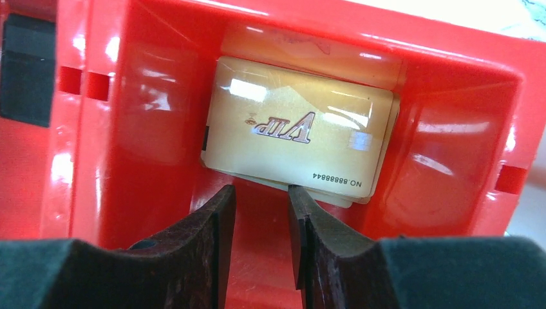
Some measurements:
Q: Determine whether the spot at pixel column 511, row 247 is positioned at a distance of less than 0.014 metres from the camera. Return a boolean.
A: False
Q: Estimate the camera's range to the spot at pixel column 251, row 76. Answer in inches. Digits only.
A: 5.4
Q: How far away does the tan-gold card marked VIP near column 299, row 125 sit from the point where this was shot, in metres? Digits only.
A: 0.139
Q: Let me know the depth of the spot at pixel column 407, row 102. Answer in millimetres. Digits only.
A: 134
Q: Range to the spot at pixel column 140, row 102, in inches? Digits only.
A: 3.4
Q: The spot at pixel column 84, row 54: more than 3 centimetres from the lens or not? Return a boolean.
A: True
